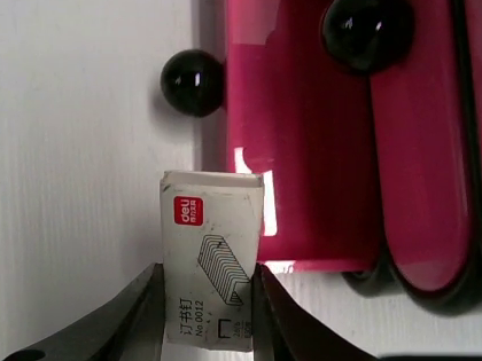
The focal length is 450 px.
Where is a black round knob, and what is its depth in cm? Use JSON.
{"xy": [370, 18], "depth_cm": 14.2}
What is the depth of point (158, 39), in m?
0.236
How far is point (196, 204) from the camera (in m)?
0.128
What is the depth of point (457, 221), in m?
0.128
